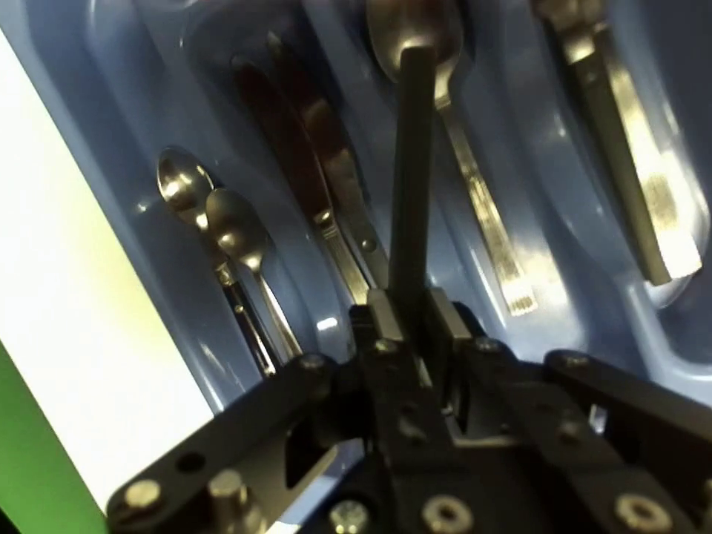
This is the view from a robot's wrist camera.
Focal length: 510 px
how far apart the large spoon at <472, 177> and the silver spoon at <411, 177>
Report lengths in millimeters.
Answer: About 102 mm.
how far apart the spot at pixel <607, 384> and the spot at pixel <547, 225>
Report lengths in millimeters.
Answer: About 157 mm.
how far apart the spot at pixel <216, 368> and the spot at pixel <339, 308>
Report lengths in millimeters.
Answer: About 76 mm.
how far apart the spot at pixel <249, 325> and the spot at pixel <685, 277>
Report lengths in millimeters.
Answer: About 225 mm.
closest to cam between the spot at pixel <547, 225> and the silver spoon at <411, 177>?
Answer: The silver spoon at <411, 177>.
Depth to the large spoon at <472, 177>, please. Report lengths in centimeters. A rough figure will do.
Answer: About 26 cm.
